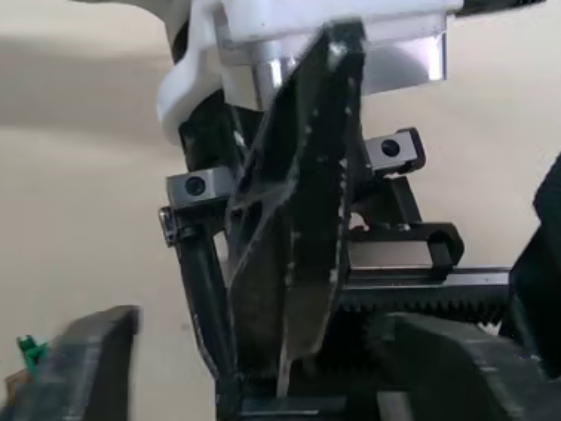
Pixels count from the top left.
farther item, the surface at (460, 363) vs the surface at (423, 306) = surface at (423, 306)
the surface at (192, 141) camera depth (centimeters) = 15.6
the surface at (60, 374) depth (from camera) (centimeters) = 6.7
the surface at (304, 218) distance from viewpoint (centimeters) = 7.4
